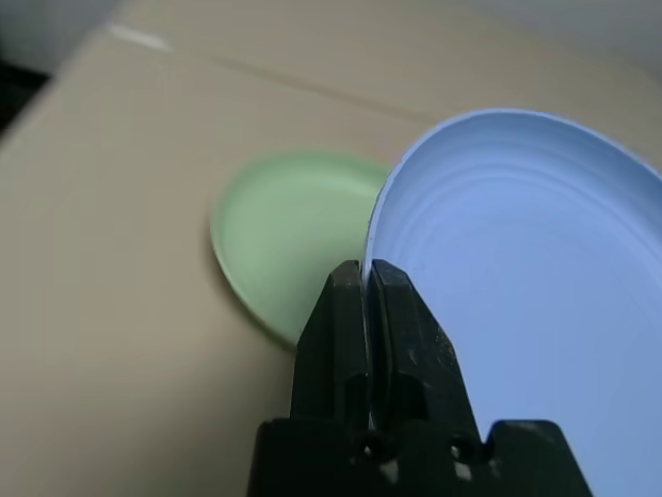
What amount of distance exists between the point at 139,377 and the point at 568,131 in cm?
23.2

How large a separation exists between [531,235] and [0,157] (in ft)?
1.064

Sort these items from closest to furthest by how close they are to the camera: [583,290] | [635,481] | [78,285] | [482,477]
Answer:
[482,477], [635,481], [583,290], [78,285]

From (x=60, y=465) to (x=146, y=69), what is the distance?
1.123 ft

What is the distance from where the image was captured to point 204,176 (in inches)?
12.49

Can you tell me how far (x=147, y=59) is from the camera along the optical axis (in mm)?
405

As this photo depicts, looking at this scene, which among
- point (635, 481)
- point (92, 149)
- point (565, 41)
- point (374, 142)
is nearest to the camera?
point (635, 481)

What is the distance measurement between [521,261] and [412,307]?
0.102 m

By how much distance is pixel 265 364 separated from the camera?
0.762 feet

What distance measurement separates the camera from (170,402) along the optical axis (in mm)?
204

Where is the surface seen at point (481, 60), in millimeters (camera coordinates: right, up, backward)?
(261, 326, -719)

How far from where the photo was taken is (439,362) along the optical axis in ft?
0.270

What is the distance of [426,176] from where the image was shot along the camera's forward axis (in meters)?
0.167

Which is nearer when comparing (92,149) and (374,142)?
(92,149)

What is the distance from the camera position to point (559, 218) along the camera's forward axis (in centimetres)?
18.8

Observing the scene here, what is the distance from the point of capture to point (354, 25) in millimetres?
645

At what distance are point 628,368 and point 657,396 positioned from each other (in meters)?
0.014

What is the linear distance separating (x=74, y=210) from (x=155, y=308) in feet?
0.294

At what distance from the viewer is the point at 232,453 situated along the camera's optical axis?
0.197 m

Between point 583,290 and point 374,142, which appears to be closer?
point 583,290

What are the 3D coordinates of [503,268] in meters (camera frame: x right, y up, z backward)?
(0.073, -0.008, -0.175)

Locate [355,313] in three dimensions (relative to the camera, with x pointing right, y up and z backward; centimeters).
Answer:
(0.6, -1.5, -9.7)

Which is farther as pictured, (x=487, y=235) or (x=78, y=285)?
(x=78, y=285)
